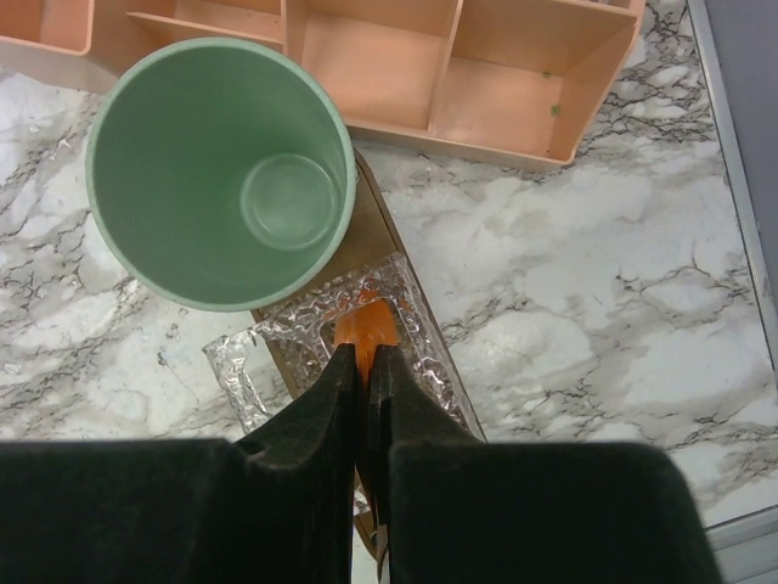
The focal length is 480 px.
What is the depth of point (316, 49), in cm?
27.1
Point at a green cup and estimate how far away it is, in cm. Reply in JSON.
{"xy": [223, 169], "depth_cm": 24.4}
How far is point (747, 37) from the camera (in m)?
0.312
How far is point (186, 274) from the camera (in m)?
0.177
